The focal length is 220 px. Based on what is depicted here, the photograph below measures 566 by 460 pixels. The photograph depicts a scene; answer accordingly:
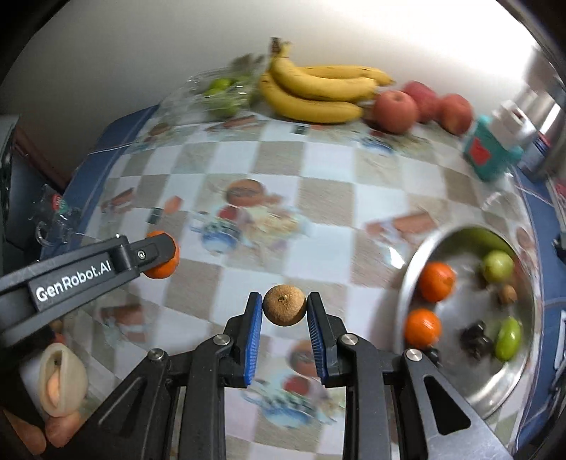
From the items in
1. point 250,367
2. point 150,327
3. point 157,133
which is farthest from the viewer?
point 157,133

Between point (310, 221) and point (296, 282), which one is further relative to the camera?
point (310, 221)

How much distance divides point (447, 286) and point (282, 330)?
16.6cm

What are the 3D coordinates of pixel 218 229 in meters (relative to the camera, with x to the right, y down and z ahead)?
(-0.075, -0.016, 0.247)

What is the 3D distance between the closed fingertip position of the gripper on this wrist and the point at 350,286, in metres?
0.101

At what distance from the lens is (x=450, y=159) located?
0.813ft

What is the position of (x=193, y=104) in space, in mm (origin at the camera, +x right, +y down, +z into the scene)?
(-156, -245, 302)

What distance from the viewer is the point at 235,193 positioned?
0.862 ft

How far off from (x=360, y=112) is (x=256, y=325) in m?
0.321

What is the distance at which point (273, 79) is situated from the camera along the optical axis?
0.901 feet

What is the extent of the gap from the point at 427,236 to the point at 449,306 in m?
0.085

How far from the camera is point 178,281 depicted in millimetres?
229

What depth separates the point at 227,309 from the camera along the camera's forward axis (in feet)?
0.692

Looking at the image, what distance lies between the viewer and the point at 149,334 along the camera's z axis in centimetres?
20.7

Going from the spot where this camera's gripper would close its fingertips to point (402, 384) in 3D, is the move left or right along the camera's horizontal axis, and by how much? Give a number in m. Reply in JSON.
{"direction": "right", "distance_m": 0.044}

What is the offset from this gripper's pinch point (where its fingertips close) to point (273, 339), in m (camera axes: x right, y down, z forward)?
(-0.010, 0.056, 0.066)

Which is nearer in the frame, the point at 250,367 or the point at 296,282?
the point at 250,367

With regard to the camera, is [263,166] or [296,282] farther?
[263,166]

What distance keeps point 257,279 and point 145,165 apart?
0.295 m

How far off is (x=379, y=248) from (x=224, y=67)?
45.9 cm

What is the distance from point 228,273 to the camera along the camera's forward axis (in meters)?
0.226

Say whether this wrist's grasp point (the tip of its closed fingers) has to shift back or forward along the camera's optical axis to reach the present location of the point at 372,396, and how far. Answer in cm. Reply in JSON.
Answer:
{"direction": "back", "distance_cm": 8.1}

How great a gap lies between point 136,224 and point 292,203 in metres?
0.231

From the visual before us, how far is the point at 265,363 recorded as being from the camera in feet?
0.610

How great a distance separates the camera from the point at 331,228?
23.0 cm

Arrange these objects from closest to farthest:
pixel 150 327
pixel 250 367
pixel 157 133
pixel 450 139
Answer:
pixel 250 367 → pixel 150 327 → pixel 450 139 → pixel 157 133

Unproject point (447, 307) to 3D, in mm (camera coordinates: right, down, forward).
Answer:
(181, 70, 179)
